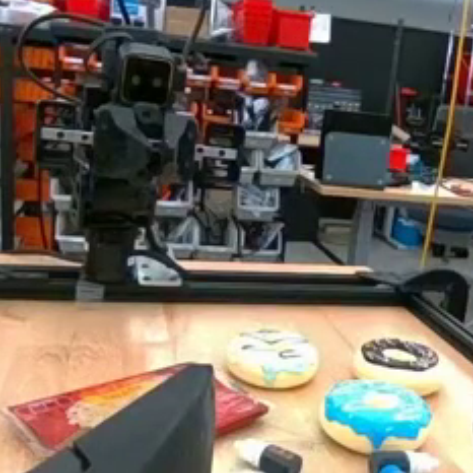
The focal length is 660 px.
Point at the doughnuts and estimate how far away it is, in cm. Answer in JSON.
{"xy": [382, 415], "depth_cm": 48.0}
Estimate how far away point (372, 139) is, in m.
2.341
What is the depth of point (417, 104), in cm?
475.6
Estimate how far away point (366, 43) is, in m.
4.890
